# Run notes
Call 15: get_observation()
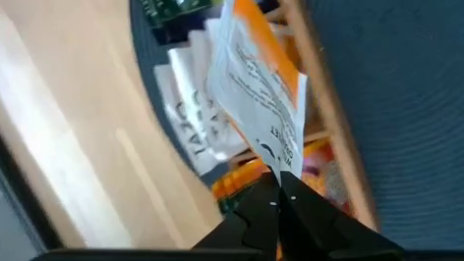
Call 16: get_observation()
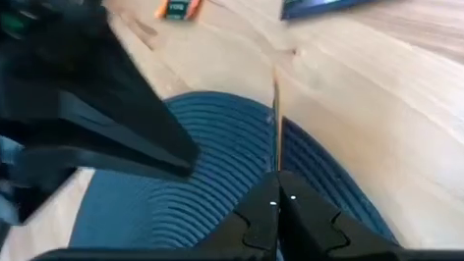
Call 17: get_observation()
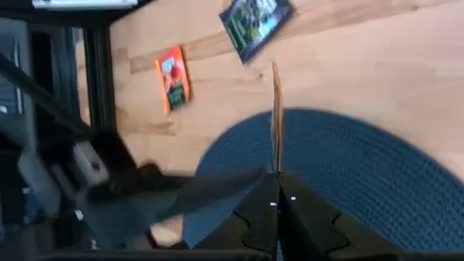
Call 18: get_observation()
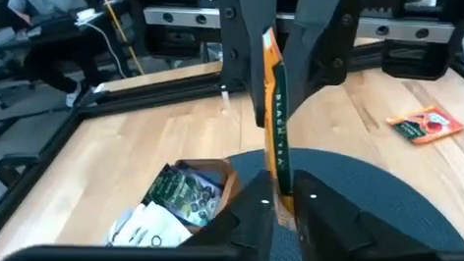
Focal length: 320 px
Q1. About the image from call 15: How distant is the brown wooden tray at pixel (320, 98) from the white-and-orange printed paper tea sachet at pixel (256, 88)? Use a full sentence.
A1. The vector from the white-and-orange printed paper tea sachet at pixel (256, 88) to the brown wooden tray at pixel (320, 98) has a length of 8.6 cm.

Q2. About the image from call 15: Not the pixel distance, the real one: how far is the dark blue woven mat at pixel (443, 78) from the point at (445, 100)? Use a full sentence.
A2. distance from the dark blue woven mat at pixel (443, 78) to the point at (445, 100) is roughly 1.4 cm

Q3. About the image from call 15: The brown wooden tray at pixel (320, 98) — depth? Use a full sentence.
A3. The brown wooden tray at pixel (320, 98) has a depth from the camera of 18.6 cm.

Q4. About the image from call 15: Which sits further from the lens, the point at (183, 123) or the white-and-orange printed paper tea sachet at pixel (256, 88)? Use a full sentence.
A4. Comparing the point at (183, 123) and the white-and-orange printed paper tea sachet at pixel (256, 88), the more distant object is the point at (183, 123).

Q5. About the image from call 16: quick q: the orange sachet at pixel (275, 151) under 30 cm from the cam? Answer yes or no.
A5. yes

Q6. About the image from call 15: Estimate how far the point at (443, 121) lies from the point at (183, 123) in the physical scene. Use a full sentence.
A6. A straight line from the point at (183, 123) to the point at (443, 121) would be 17.2 cm long.

